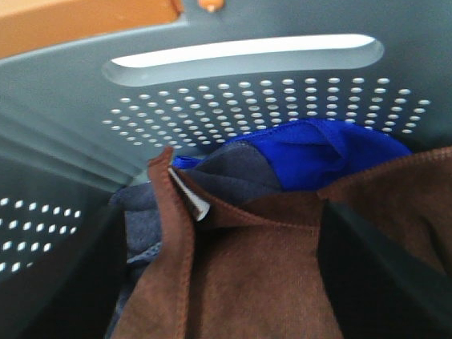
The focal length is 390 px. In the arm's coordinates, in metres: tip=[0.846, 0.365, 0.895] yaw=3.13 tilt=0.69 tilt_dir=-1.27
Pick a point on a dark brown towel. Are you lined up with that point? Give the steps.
Dark brown towel: at (262, 275)
Going straight down, the gripper lands at: (257, 239)
Error right in the image ≈ 0.002 m
Error up in the image ≈ -0.017 m
Image right, in the arm's axes = (cos(yaw), sin(yaw)) = (cos(3.13), sin(3.13)) = (-1.000, 0.012)
Image up, in the arm's axes = (-sin(yaw), cos(yaw)) = (-0.012, -1.000)
Move = error right * image right + error up * image up = 0.002 * (-1.000, 0.012) + (-0.017) * (-0.012, -1.000) = (-0.002, 0.017) m
Goal = tip + move = (0.846, 0.365) + (-0.002, 0.017) = (0.844, 0.382) m
Distance to move = sqrt((-0.002)^2 + 0.017^2) = 0.017 m
Lined up (within 0.02 m)? 0.017 < 0.02, so yes
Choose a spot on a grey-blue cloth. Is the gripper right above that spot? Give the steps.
Grey-blue cloth: at (139, 230)
Going straight down, the gripper lands at: (257, 239)
Error right in the image ≈ -0.075 m
Error up in the image ≈ 0.005 m
Image right, in the arm's axes = (cos(yaw), sin(yaw)) = (cos(3.13), sin(3.13)) = (-1.000, 0.012)
Image up, in the arm's axes = (-sin(yaw), cos(yaw)) = (-0.012, -1.000)
Move = error right * image right + error up * image up = -0.075 * (-1.000, 0.012) + 0.005 * (-0.012, -1.000) = (0.075, -0.006) m
Goal = tip + move = (0.846, 0.365) + (0.075, -0.006) = (0.921, 0.359) m
Distance to move = sqrt(0.075^2 + (-0.006)^2) = 0.075 m
Lined up (within 0.02 m)? 0.075 >= 0.02, so no
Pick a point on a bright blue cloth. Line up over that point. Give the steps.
Bright blue cloth: at (319, 151)
Going straight down, the gripper lands at: (257, 239)
Error right in the image ≈ 0.033 m
Error up in the image ≈ 0.051 m
Image right, in the arm's axes = (cos(yaw), sin(yaw)) = (cos(3.13), sin(3.13)) = (-1.000, 0.012)
Image up, in the arm's axes = (-sin(yaw), cos(yaw)) = (-0.012, -1.000)
Move = error right * image right + error up * image up = 0.033 * (-1.000, 0.012) + 0.051 * (-0.012, -1.000) = (-0.034, -0.051) m
Goal = tip + move = (0.846, 0.365) + (-0.034, -0.051) = (0.812, 0.314) m
Distance to move = sqrt((-0.034)^2 + (-0.051)^2) = 0.061 m
Lined up before the move (within 0.02 m)? 0.061 >= 0.02, so no
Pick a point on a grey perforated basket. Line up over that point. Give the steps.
Grey perforated basket: at (304, 11)
Going straight down, the gripper lands at: (257, 239)
Error right in the image ≈ 0.028 m
Error up in the image ≈ 0.075 m
Image right, in the arm's axes = (cos(yaw), sin(yaw)) = (cos(3.13), sin(3.13)) = (-1.000, 0.012)
Image up, in the arm's axes = (-sin(yaw), cos(yaw)) = (-0.012, -1.000)
Move = error right * image right + error up * image up = 0.028 * (-1.000, 0.012) + 0.075 * (-0.012, -1.000) = (-0.029, -0.075) m
Goal = tip + move = (0.846, 0.365) + (-0.029, -0.075) = (0.817, 0.290) m
Distance to move = sqrt((-0.029)^2 + (-0.075)^2) = 0.080 m
Lined up before the move (within 0.02 m)? 0.080 >= 0.02, so no
